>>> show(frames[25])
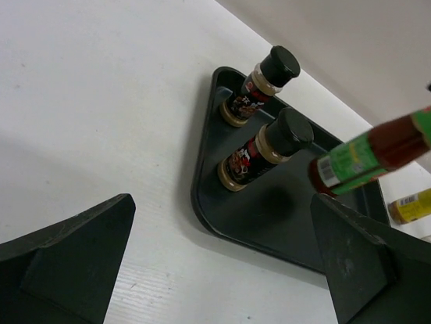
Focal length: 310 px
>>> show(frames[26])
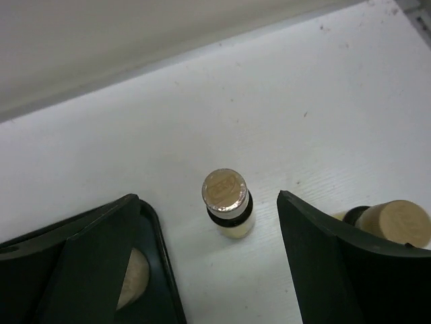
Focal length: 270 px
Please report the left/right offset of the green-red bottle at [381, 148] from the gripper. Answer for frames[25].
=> Roughly 16.0 cm right.
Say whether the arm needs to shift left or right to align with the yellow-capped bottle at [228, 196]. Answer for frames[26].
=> Right, that's it.
